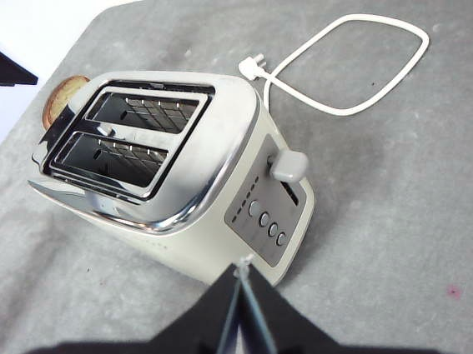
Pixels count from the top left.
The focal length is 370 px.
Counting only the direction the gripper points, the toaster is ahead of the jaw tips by seventeen centimetres.
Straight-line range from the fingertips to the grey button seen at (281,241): twenty-three centimetres.
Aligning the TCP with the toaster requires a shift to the left.
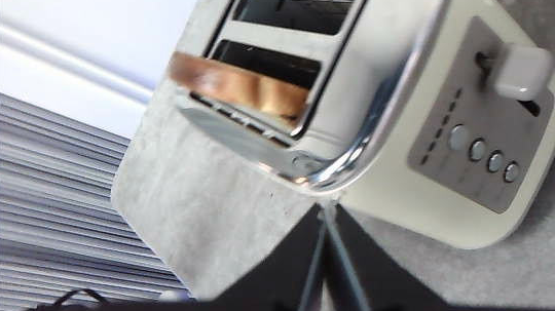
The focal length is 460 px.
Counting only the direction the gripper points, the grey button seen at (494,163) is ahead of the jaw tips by thirteen centimetres.
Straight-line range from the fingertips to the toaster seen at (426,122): eleven centimetres.
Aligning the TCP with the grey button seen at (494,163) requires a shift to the right.
